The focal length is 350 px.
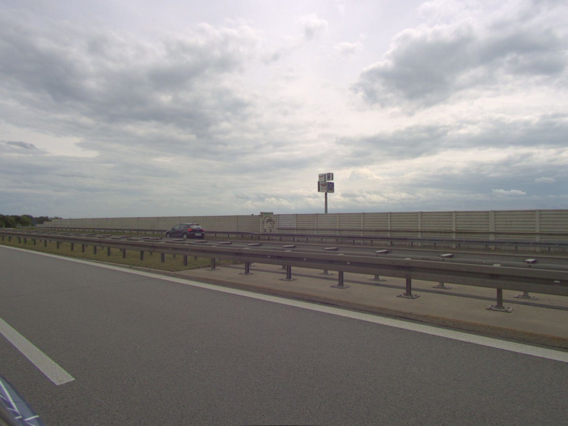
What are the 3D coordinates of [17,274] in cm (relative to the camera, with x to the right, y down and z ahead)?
(-736, 165, 979)

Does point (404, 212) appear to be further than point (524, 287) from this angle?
Yes

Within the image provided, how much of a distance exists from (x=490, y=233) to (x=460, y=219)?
5.60 feet

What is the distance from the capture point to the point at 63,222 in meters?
65.9

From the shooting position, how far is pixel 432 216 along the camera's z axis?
21.5 meters

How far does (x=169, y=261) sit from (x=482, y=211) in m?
16.9

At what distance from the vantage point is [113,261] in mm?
12132

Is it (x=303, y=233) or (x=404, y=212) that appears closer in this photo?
(x=404, y=212)

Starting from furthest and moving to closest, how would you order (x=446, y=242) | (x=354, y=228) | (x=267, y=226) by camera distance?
(x=267, y=226) > (x=354, y=228) > (x=446, y=242)

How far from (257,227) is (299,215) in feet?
20.0

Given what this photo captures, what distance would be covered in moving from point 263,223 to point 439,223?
581 inches

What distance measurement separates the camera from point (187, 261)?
464 inches

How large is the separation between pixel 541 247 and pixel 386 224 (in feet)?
27.4

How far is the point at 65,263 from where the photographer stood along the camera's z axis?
1211 centimetres

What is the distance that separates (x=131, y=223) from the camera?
48668 millimetres

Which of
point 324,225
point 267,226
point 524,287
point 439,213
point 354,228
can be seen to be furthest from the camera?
point 267,226

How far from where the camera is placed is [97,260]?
502 inches

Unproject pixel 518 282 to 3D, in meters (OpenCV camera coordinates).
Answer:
(3.08, 0.89, 4.66)

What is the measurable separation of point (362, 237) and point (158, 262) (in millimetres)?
14764

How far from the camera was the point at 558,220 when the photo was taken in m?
17.4

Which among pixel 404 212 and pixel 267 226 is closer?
pixel 404 212

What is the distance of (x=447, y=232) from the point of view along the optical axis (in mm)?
20900

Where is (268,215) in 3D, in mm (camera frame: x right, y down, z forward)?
(-1361, 202, 31899)
